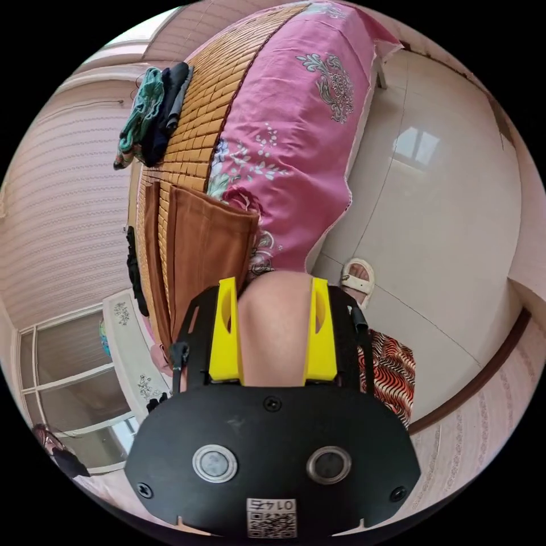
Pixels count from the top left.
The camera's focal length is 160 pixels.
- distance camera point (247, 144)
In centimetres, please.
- Approximately 13.4 cm.
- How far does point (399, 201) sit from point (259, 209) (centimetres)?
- Just about 51.2 cm.
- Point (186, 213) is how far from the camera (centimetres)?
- Depth: 22.3 cm.
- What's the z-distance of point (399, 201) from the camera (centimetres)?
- It's 39.2 cm away.
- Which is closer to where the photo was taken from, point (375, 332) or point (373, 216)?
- It's point (373, 216).
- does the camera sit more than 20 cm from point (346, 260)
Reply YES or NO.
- YES
